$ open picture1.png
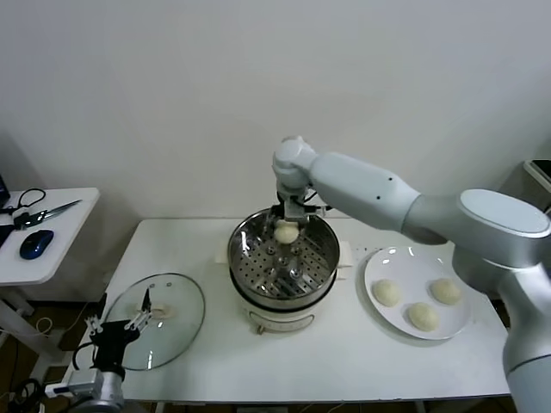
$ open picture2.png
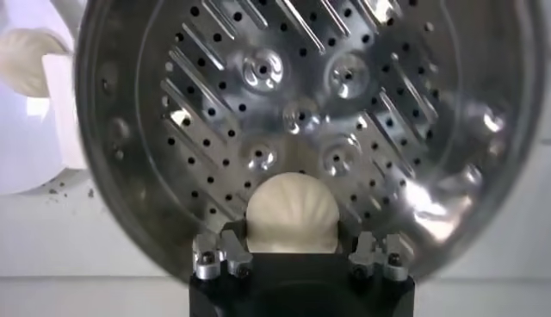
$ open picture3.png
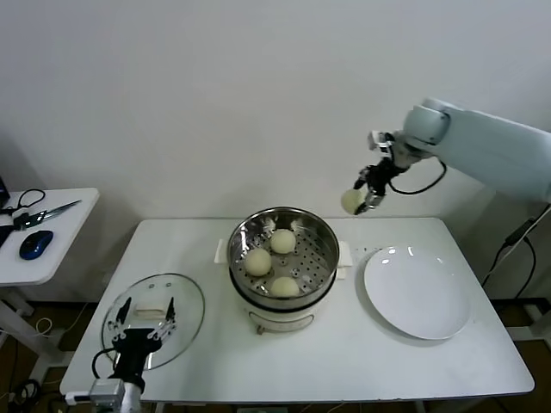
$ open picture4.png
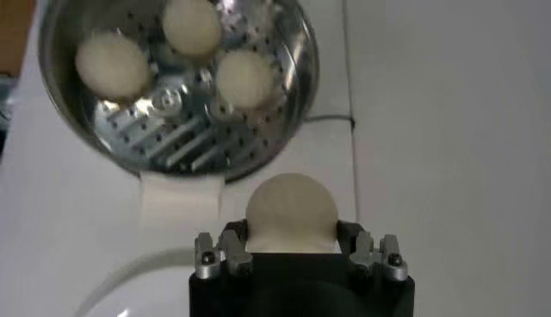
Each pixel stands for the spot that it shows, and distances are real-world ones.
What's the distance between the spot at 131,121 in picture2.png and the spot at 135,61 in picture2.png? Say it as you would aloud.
Five centimetres.

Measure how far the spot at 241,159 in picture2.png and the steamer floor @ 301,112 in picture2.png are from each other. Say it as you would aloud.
Seven centimetres.

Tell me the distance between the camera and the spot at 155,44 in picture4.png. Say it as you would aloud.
Thirty-seven centimetres.

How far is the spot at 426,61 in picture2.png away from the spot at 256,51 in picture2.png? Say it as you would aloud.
Fifteen centimetres.

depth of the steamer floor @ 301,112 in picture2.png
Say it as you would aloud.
Twenty-five centimetres.

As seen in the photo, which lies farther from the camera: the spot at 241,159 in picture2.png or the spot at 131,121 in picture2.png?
The spot at 241,159 in picture2.png.

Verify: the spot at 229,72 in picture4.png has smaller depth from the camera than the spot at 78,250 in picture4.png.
Yes.

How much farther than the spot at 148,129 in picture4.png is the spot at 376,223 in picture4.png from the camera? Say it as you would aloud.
Nineteen centimetres.

